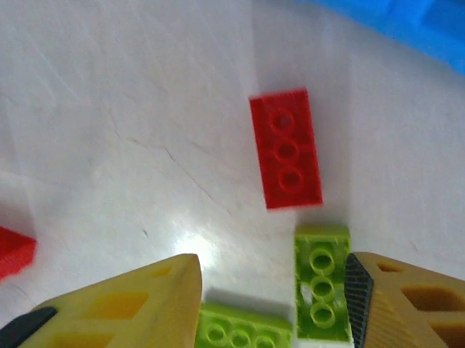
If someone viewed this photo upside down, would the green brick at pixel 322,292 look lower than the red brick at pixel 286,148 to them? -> No
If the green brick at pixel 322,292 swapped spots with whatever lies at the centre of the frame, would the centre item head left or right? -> Right
